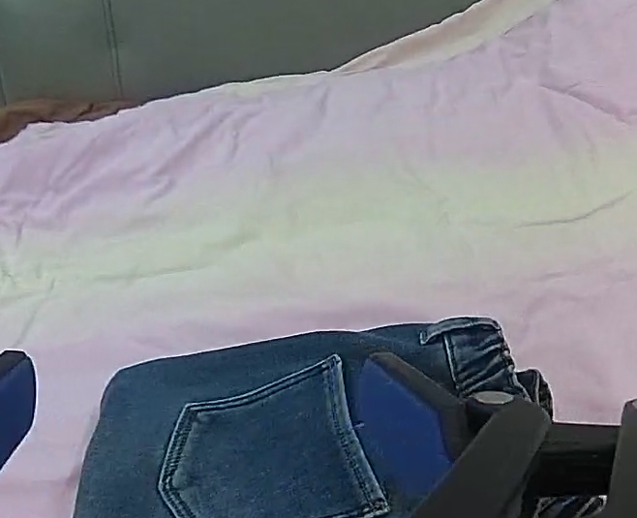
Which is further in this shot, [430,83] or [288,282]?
[430,83]

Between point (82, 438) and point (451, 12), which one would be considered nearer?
point (82, 438)

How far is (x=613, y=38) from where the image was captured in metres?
0.965

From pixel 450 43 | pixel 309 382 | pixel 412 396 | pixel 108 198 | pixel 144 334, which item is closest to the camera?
pixel 412 396

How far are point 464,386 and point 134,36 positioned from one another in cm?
104.1

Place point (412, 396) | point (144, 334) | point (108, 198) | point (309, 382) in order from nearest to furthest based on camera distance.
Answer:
point (412, 396) → point (309, 382) → point (144, 334) → point (108, 198)

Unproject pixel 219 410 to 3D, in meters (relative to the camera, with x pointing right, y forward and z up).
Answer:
(-0.068, 0.496, -0.107)

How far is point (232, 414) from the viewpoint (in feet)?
1.622

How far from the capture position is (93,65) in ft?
4.226

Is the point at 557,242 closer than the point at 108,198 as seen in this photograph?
Yes

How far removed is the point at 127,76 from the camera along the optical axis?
128.3 centimetres

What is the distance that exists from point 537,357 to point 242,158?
0.484 m

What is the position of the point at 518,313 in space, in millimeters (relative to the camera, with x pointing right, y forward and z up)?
(177, 617, -49)

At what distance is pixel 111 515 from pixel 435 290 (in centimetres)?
35.7

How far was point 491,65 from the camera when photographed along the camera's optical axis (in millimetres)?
1025

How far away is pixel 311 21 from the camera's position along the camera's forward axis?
4.025ft

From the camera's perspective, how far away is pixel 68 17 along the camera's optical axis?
127.4 centimetres

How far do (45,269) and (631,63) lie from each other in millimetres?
826

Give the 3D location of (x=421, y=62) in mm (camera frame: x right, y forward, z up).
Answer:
(165, 1082, 300)

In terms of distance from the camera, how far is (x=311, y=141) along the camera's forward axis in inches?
35.99

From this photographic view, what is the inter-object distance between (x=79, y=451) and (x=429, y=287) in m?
0.340

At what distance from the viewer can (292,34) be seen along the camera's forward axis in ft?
4.049

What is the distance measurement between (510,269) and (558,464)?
1.947 feet
